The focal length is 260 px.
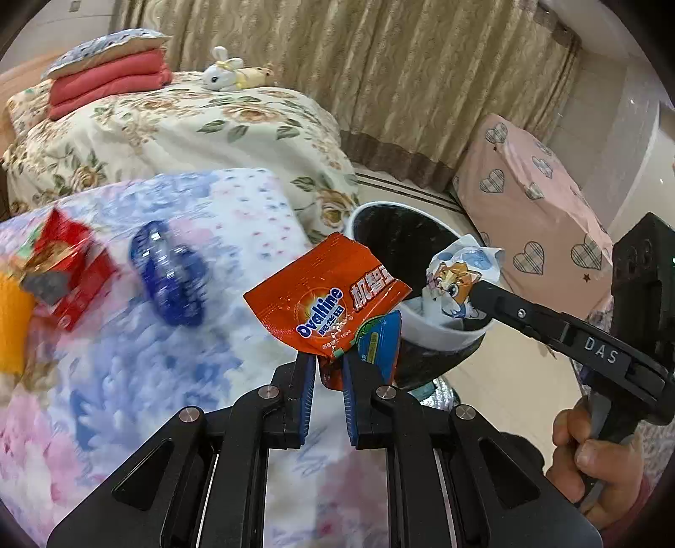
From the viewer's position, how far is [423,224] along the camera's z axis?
0.34 meters

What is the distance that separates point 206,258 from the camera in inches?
9.18

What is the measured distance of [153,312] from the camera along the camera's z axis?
17.9 centimetres

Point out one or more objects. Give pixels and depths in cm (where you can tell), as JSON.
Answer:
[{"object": "red wrapper", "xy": [70, 278]}, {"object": "orange Ovaltine sachet", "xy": [327, 297], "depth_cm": 10.9}]

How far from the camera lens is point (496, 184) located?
1.33 meters

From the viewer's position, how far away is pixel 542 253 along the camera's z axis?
1024 millimetres

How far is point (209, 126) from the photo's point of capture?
0.54 m

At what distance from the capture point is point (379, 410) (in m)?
0.07

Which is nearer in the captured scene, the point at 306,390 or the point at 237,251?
the point at 306,390

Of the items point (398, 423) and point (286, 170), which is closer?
point (398, 423)

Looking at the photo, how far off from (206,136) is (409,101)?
149.1cm

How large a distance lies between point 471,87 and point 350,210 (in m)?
1.60

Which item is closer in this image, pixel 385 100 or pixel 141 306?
pixel 141 306

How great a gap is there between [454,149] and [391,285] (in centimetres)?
202.4

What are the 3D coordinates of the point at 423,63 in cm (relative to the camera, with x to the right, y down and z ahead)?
(65.2, -140.7, 119.5)

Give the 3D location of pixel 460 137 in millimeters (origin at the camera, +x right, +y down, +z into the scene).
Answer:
(1000, -1035, 1540)

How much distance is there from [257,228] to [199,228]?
0.07 m

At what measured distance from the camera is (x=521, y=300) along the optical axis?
12.2 centimetres
